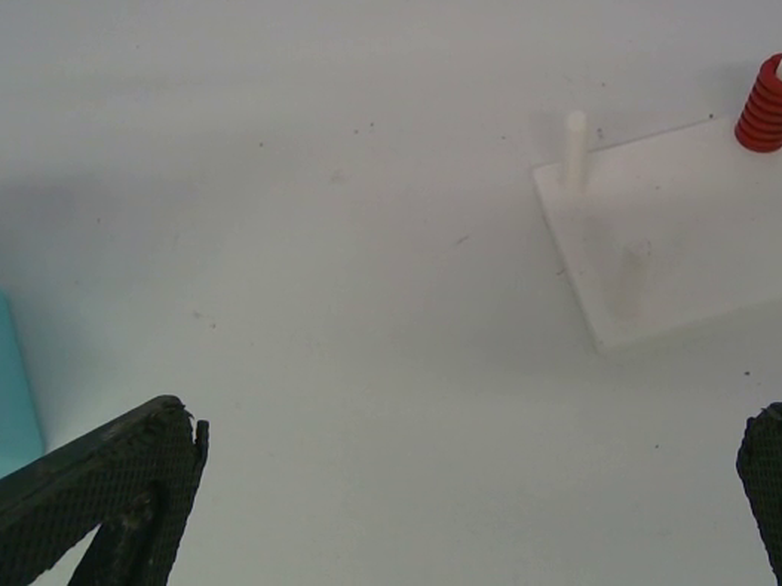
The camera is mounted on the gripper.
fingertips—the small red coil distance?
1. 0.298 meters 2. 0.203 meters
1
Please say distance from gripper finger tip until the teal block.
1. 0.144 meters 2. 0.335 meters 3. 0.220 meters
2
